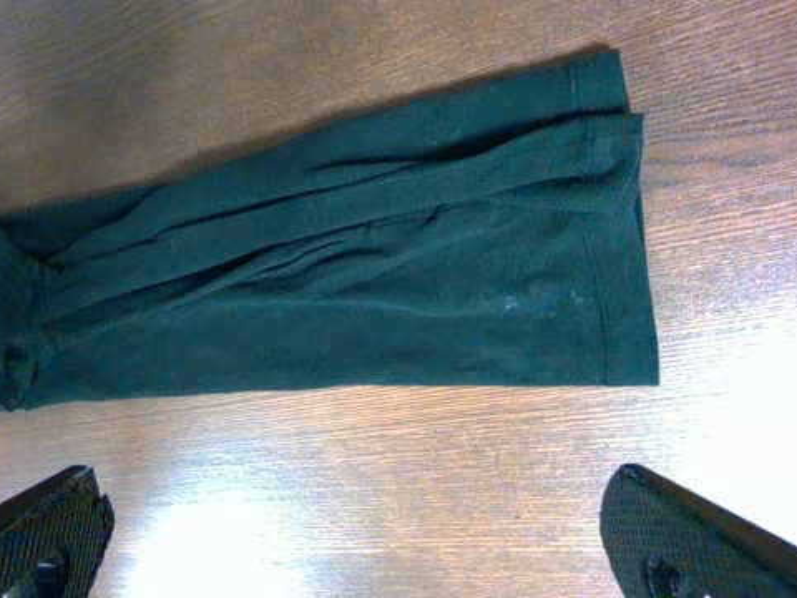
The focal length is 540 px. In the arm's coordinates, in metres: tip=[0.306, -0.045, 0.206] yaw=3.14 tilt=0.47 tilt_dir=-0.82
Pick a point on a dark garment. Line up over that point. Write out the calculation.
Dark garment: at (410, 249)
Where the gripper would land: (481, 328)
Offset right in the picture: about -0.038 m
Offset up in the picture: about 0.043 m
Picture right, in the arm's axes = (cos(yaw), sin(yaw)) = (cos(3.14), sin(3.14)) = (-1.000, 0.002)
Picture up, in the arm's axes = (-sin(yaw), cos(yaw)) = (-0.002, -1.000)
Move = offset right * picture right + offset up * picture up = -0.038 * (-1.000, 0.002) + 0.043 * (-0.002, -1.000) = (0.038, -0.043) m
Target = tip + move = (0.306, -0.045) + (0.038, -0.043) = (0.344, -0.088) m
Length of the move = sqrt(0.038^2 + (-0.043)^2) = 0.057 m
Lined up before moving (within 0.02 m)? 0.057 >= 0.02, so no
